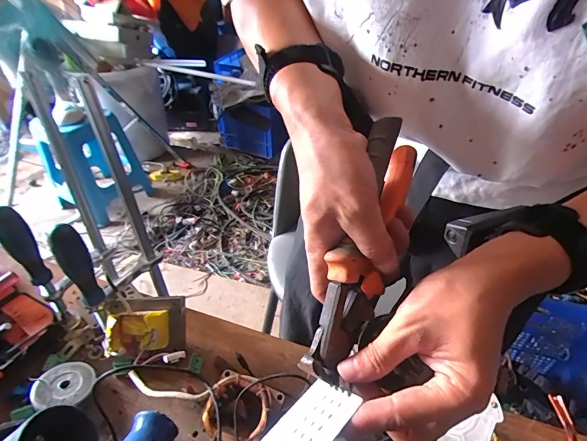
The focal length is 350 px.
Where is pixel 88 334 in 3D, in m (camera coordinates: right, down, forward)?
(-0.282, 0.157, 0.478)

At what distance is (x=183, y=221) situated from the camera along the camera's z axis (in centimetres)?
181.1

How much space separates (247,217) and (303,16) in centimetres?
158.3

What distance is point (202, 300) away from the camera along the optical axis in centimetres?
137.4

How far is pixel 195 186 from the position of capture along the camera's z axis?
6.880 feet

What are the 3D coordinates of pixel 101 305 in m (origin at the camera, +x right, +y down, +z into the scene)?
(-0.237, 0.105, 0.428)

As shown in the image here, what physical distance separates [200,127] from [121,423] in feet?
8.571

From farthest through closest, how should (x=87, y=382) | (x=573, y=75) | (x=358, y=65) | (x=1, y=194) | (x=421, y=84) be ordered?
1. (x=1, y=194)
2. (x=87, y=382)
3. (x=358, y=65)
4. (x=421, y=84)
5. (x=573, y=75)

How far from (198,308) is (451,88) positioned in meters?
1.249

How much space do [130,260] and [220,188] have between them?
28.18 inches

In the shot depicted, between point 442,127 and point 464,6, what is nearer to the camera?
point 464,6

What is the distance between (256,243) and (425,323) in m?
1.503

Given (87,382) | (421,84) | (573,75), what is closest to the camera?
(573,75)

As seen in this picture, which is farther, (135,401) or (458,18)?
(135,401)

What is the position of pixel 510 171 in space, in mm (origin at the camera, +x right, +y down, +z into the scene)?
(190, -43, 305)

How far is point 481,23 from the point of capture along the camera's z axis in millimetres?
225

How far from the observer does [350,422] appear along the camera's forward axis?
0.646 ft

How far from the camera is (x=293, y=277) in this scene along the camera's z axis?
23.25 inches

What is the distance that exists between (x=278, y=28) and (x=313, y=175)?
153 mm

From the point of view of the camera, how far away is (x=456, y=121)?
28.8 centimetres

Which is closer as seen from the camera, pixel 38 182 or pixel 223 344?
pixel 223 344

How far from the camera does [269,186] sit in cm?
206.5

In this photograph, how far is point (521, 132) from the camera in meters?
0.262
